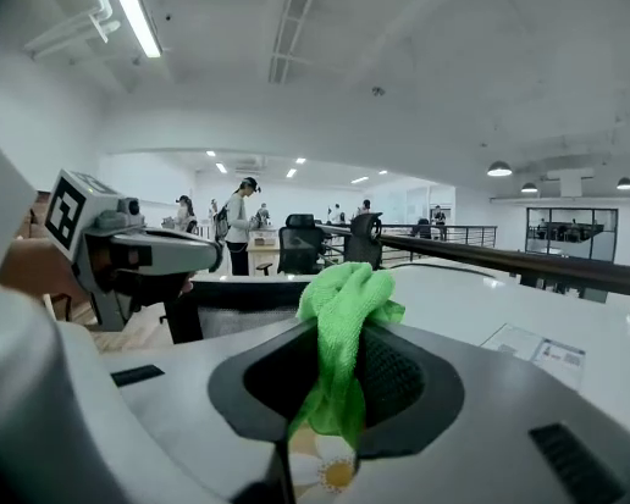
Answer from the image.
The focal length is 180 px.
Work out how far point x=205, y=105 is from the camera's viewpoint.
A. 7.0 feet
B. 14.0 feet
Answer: A. 7.0 feet
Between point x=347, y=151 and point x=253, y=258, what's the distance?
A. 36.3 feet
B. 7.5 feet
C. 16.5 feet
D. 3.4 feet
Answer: B. 7.5 feet
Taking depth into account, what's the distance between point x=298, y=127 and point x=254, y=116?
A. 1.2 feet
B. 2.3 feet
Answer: B. 2.3 feet
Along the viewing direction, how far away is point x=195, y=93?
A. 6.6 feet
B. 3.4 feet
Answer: A. 6.6 feet
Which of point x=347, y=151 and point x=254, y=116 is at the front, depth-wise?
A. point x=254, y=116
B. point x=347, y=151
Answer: A. point x=254, y=116
